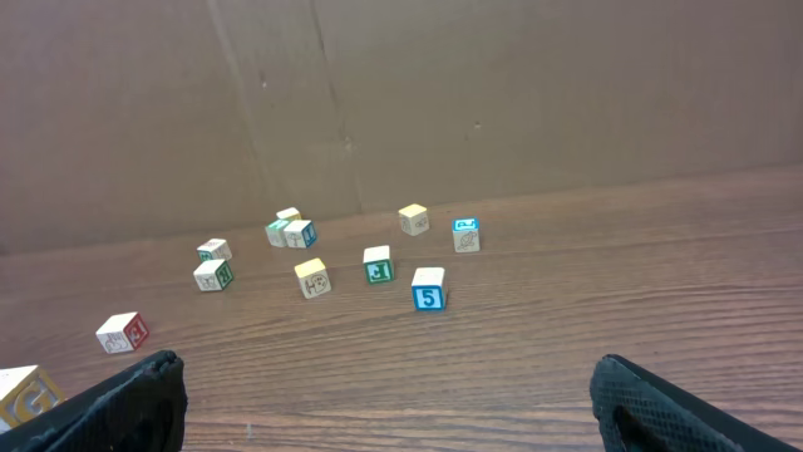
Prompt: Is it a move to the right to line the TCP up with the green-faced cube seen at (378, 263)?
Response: Nope.

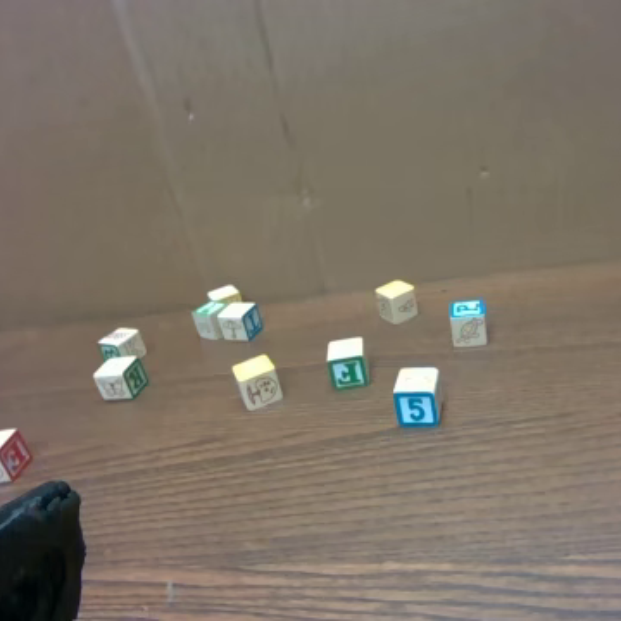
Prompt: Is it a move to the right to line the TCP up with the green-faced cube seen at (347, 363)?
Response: Nope.

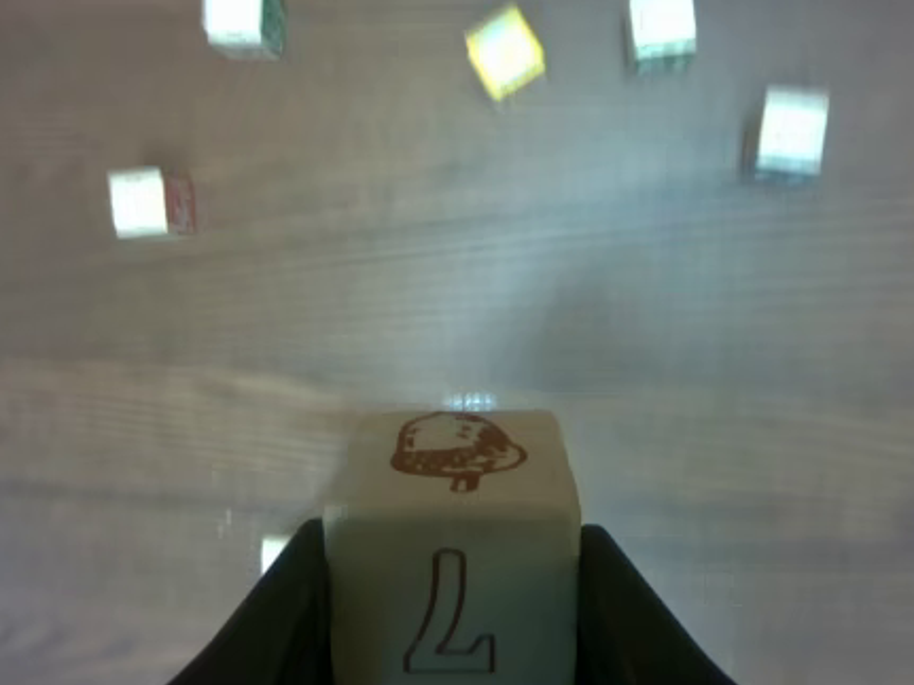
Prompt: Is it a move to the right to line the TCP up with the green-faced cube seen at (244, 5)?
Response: Nope.

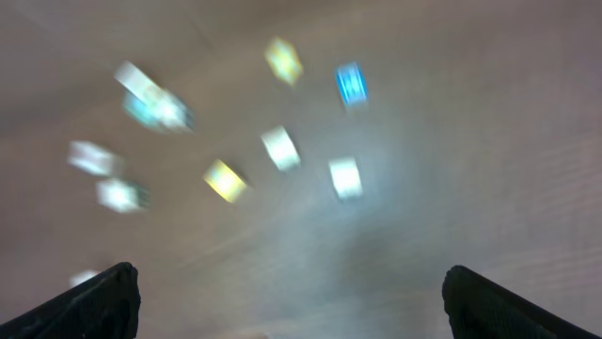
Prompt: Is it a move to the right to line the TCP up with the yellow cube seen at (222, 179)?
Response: Nope.

